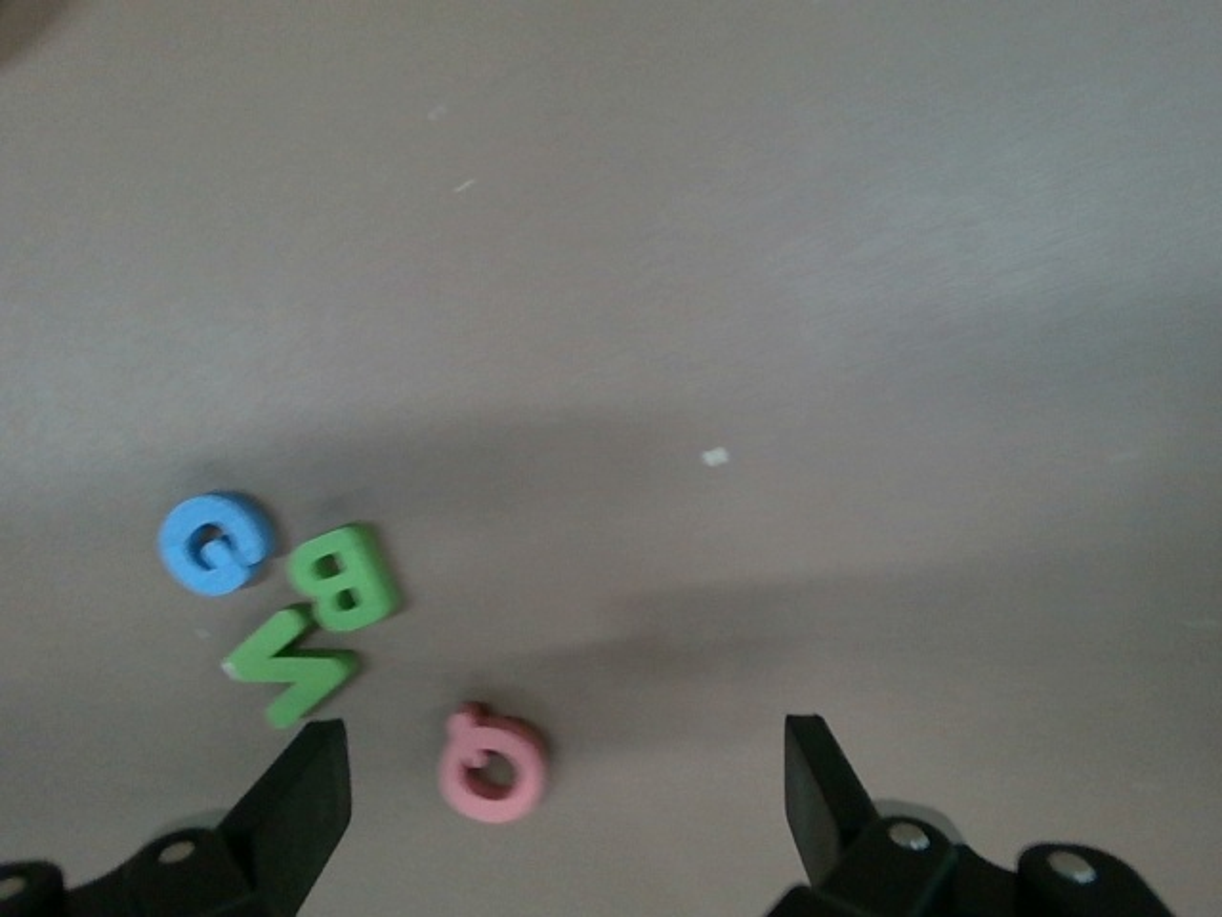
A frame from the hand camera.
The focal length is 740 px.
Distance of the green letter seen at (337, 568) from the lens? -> 232mm
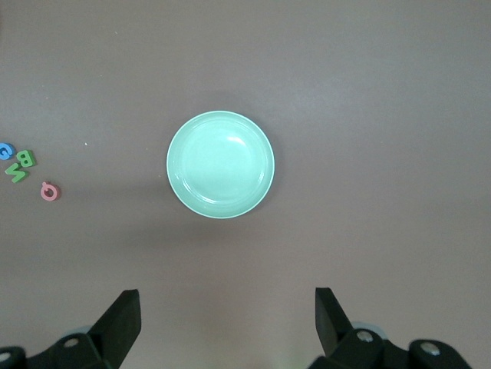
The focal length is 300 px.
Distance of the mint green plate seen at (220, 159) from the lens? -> 565mm
